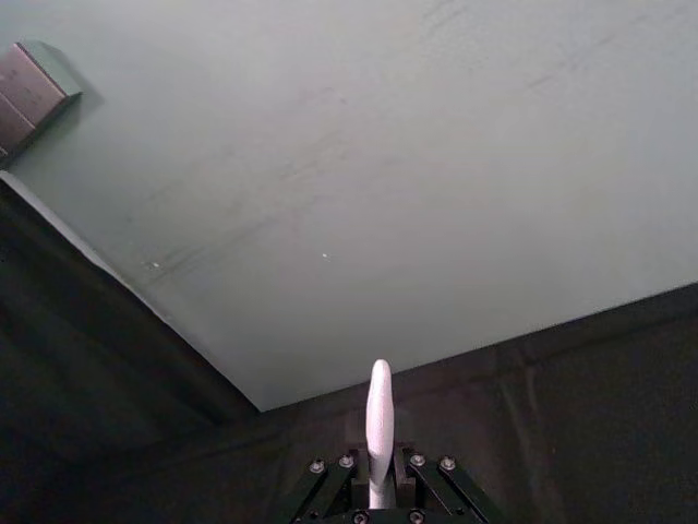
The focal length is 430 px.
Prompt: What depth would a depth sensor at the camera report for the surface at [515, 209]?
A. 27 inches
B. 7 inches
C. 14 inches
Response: A

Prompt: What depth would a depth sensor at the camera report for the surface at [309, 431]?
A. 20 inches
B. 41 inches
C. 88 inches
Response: A

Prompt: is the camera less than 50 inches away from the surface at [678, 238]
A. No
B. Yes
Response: B

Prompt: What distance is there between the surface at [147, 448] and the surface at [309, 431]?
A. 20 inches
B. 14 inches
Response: B

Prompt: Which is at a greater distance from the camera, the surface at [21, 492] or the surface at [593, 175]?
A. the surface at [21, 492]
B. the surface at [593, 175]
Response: A

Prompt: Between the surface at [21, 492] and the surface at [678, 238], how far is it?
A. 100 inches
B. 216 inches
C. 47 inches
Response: C

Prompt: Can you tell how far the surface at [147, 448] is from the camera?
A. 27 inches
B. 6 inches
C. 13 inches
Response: A

